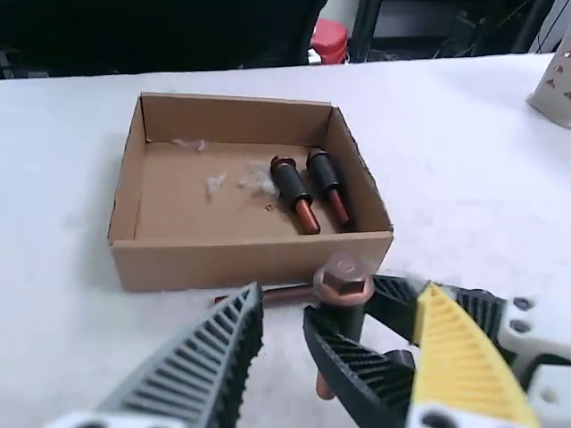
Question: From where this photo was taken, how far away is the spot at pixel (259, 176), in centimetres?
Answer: 33.3cm from the camera.

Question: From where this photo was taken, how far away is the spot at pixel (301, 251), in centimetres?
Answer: 24.6cm from the camera.

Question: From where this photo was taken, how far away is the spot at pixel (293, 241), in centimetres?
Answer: 23.9cm from the camera.

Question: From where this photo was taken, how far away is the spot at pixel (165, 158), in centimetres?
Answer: 33.9cm from the camera.

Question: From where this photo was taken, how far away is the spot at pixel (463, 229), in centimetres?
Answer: 31.4cm from the camera.

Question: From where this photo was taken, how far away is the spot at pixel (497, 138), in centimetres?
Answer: 42.5cm from the camera.

